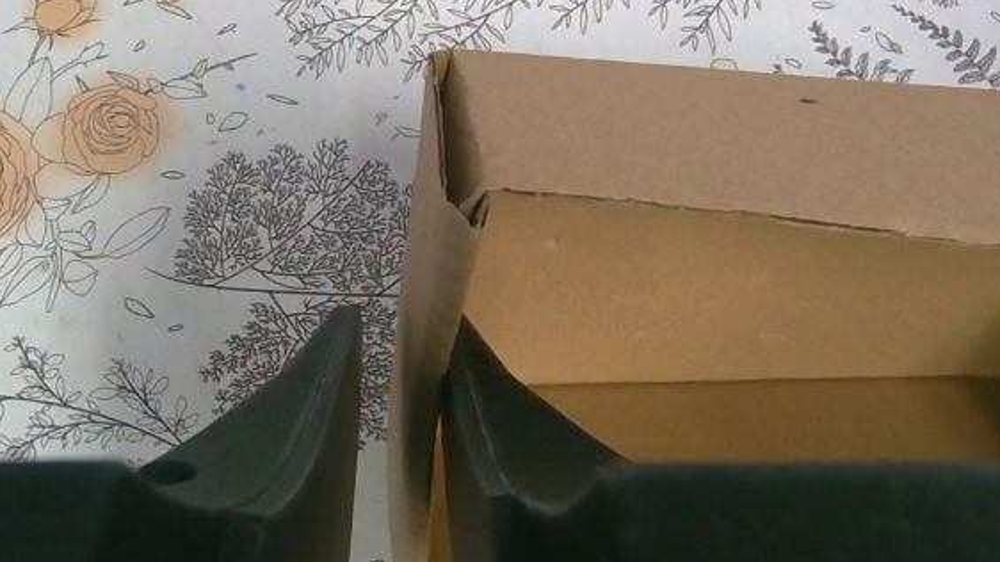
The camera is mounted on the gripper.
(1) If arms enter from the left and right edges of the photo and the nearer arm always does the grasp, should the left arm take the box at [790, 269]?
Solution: No.
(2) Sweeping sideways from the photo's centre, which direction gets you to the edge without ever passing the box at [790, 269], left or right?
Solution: Left.
